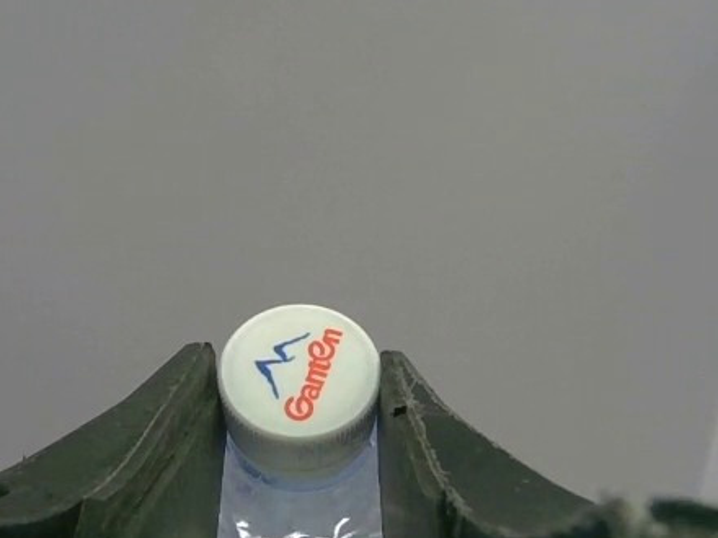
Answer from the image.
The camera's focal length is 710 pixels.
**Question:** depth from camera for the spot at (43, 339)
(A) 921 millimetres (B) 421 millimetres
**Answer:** (B) 421 millimetres

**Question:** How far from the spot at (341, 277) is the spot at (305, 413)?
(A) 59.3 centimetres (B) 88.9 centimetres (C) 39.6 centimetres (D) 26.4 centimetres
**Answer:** (C) 39.6 centimetres

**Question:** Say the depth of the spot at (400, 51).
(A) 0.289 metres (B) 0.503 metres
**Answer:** (B) 0.503 metres

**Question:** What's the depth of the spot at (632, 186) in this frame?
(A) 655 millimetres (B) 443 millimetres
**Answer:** (A) 655 millimetres

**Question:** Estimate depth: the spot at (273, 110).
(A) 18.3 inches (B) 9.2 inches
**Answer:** (A) 18.3 inches

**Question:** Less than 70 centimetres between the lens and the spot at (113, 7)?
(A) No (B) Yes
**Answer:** (B) Yes

